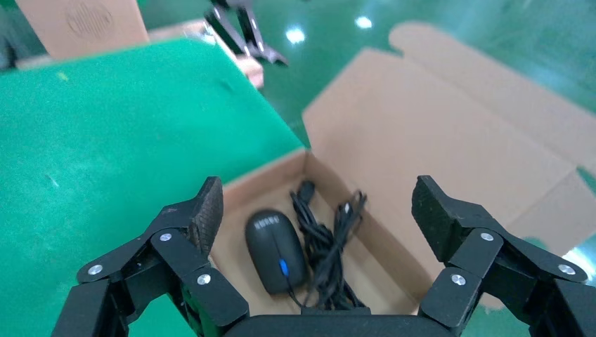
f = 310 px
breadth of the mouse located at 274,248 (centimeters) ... 6
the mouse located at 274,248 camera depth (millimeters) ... 348
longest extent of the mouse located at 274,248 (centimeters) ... 10
